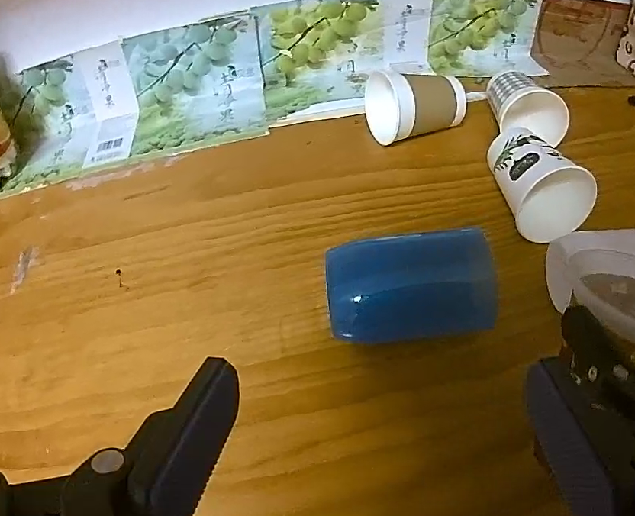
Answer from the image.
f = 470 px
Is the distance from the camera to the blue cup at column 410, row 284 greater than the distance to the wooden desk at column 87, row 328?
No
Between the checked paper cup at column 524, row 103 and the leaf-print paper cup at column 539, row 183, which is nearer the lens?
leaf-print paper cup
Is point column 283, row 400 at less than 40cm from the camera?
Yes
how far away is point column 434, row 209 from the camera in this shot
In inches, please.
14.9
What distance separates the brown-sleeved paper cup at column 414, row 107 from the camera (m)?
0.397
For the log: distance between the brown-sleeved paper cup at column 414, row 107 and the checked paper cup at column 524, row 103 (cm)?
10.4
